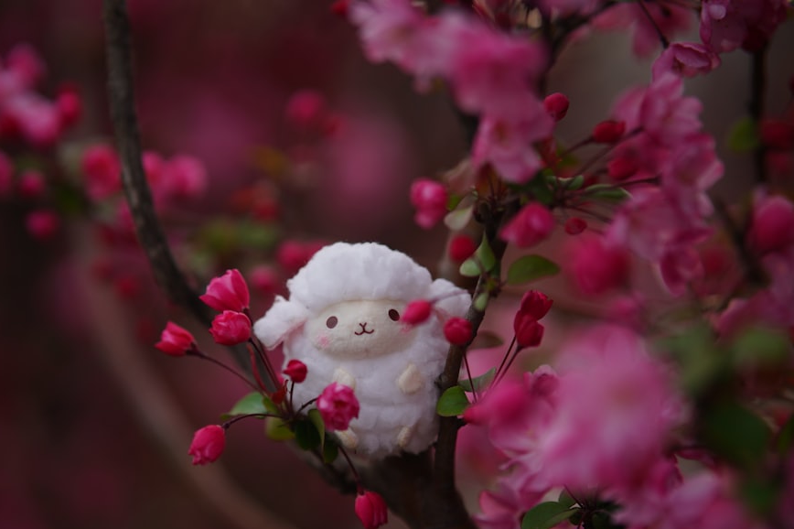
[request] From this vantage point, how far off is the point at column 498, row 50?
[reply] 354 mm.
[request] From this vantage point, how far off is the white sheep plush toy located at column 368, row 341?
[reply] 449 mm.
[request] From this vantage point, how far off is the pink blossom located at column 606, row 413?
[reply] 344 mm.
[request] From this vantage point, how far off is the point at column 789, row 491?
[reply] 350 mm.
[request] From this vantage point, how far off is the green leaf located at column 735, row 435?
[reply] 337 mm.
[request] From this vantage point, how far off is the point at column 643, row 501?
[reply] 380 mm.
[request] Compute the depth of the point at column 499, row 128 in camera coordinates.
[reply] 380 mm.
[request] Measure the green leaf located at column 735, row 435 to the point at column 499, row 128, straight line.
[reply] 129 mm.
